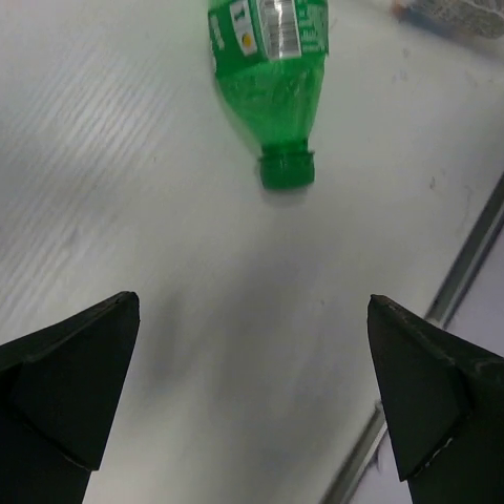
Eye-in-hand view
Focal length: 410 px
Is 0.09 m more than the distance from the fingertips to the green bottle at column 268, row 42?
no
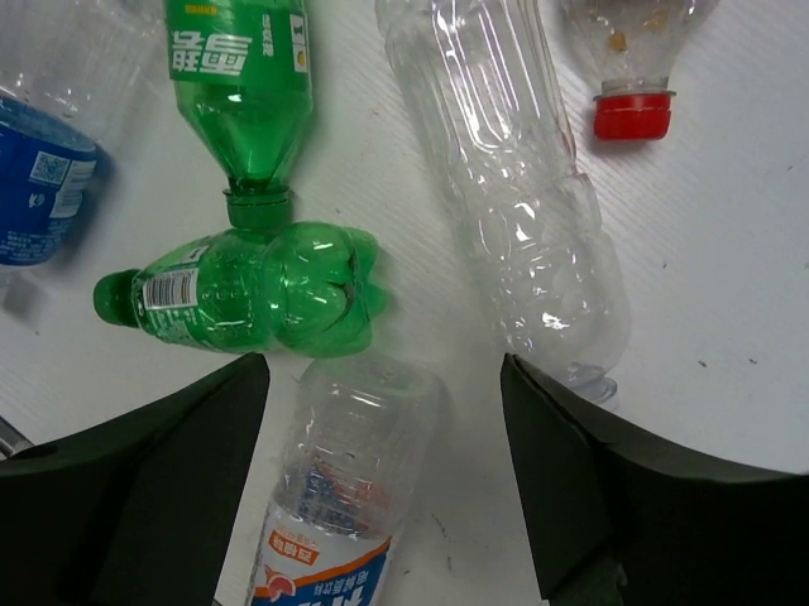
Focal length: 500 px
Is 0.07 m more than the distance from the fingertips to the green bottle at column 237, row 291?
no
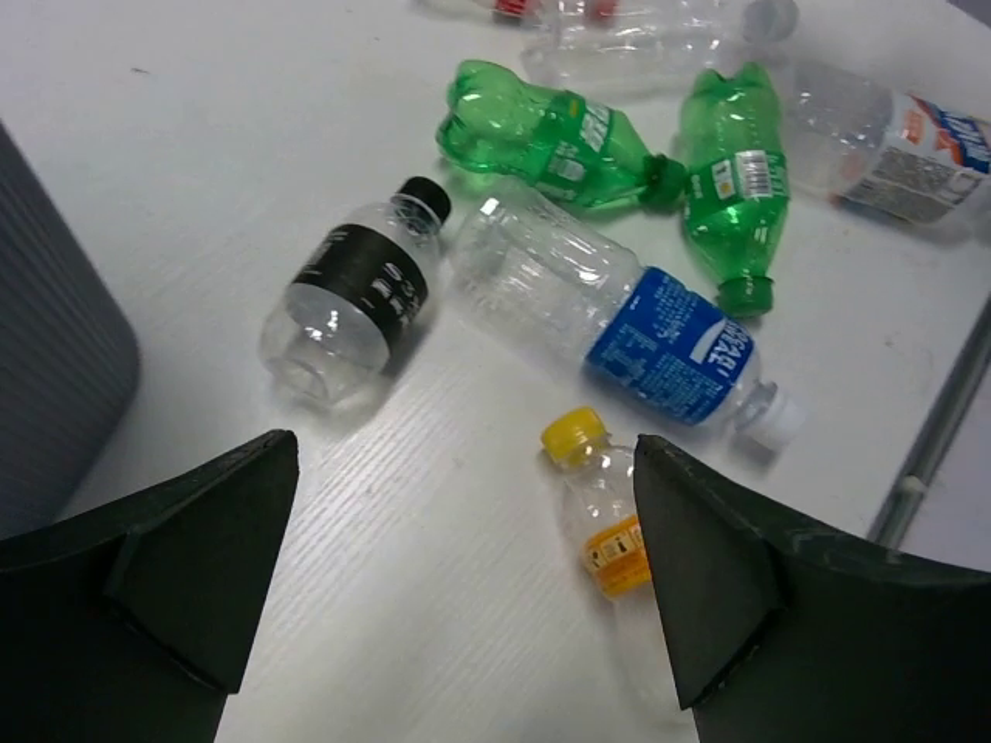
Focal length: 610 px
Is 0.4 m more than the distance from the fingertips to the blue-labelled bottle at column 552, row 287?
yes
